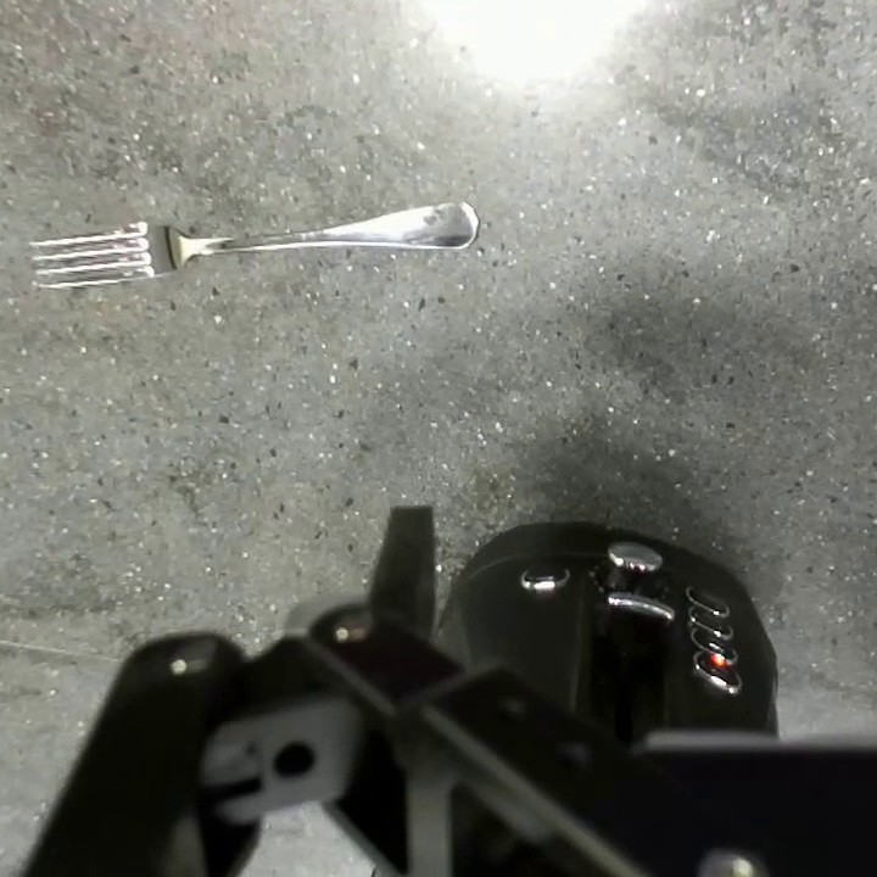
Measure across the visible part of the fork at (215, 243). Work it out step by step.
Real size: about 20.9 cm
Edges: (32, 262), (477, 217)
Size in the image = sqrt((477 - 32)^2 + (262 - 217)^2) = 447 px
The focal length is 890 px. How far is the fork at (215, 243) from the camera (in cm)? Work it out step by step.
Distance from the camera = focal length * real size / size in the image = 890 * 20.9 / 447 = 41.6 cm
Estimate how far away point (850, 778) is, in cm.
9.1
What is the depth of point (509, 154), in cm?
37.8
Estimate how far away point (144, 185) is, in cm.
39.8
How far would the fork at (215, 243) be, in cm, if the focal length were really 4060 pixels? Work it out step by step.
Distance from the camera = focal length * real size / size in the image = 4060 * 20.9 / 447 = 189.8 cm
